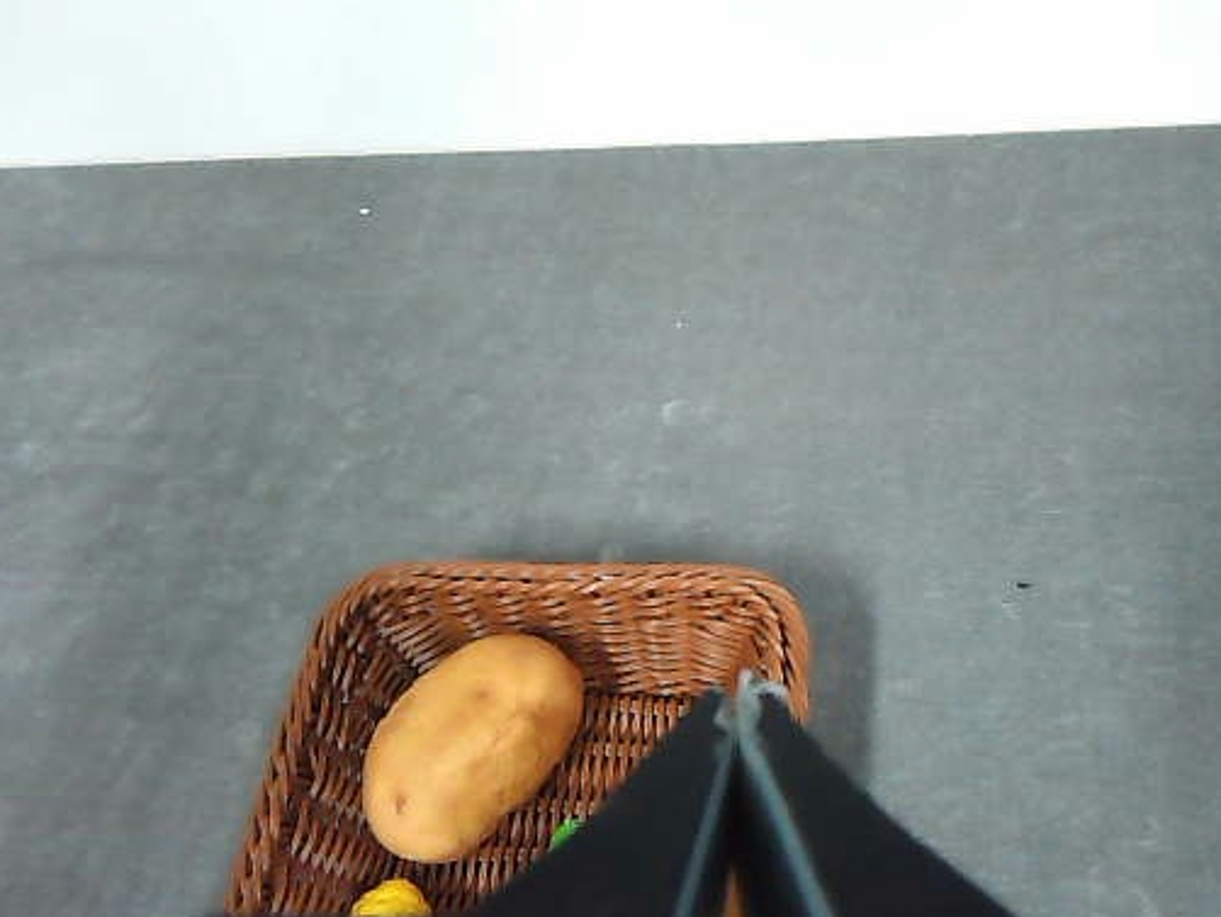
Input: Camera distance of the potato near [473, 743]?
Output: The camera is 38.8 centimetres from the potato near [473, 743].
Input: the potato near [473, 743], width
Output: My estimate is 6.1 centimetres.
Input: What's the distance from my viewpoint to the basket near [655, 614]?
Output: It's roughly 42.3 centimetres from the lens.
